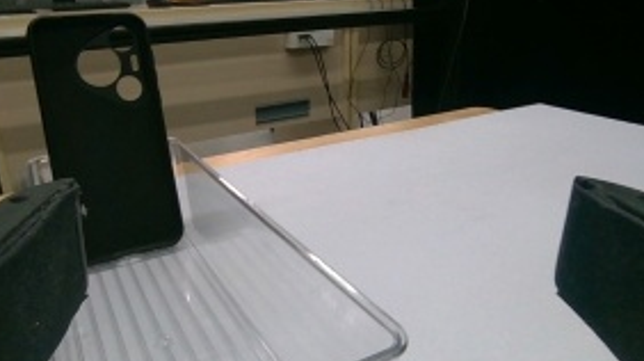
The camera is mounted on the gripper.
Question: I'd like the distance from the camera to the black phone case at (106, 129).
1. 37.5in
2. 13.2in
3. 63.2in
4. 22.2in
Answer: 2.

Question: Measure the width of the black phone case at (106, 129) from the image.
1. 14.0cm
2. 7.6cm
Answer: 2.

